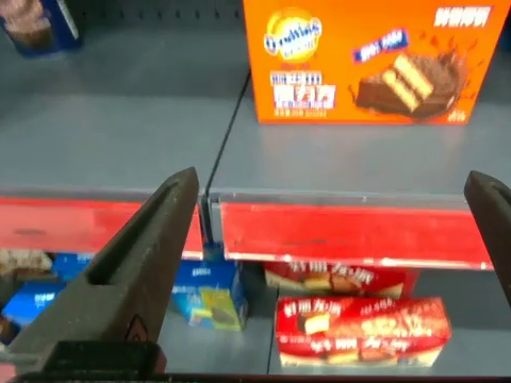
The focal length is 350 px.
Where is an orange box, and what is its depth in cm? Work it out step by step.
Pixel: (359, 60)
Edges: (250, 62), (489, 62)
Size in the image = 489 - 250 = 239 px
Real size ≈ 18.5 cm
Distance from the camera = focal length * real size / size in the image = 350 * 18.5 / 239 = 27.1 cm
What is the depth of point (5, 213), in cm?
24.8
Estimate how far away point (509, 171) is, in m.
0.265
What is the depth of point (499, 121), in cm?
31.1
